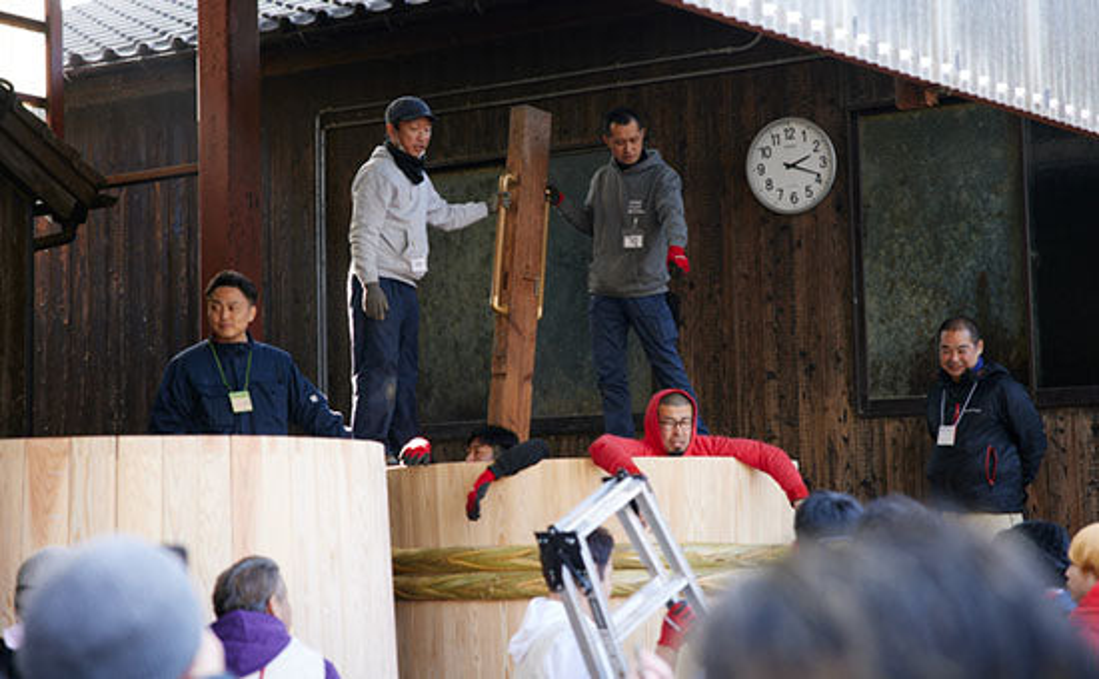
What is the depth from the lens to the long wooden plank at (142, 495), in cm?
950.7
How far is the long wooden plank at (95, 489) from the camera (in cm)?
942.0
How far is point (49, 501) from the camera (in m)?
9.406
